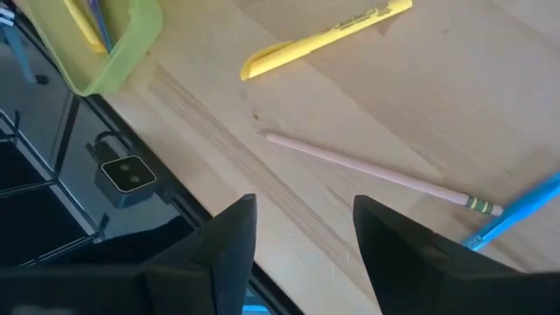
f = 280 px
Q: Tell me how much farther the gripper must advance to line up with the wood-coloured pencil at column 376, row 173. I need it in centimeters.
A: Approx. 9.9 cm
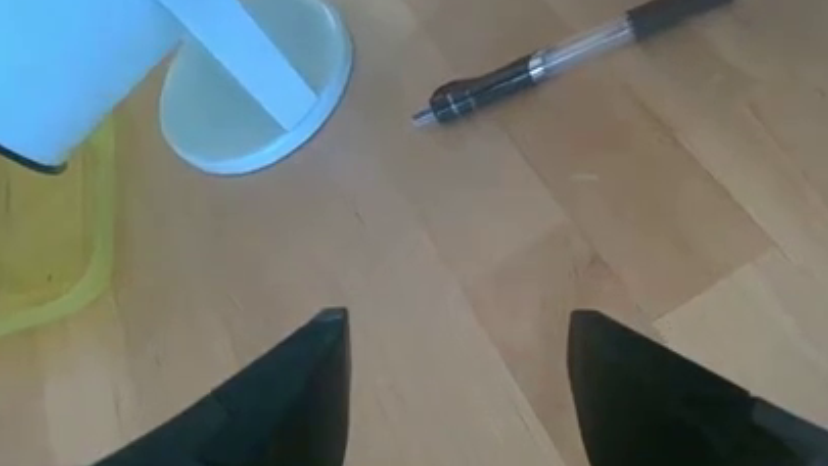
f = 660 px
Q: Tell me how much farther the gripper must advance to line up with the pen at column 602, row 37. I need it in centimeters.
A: Approx. 17.7 cm
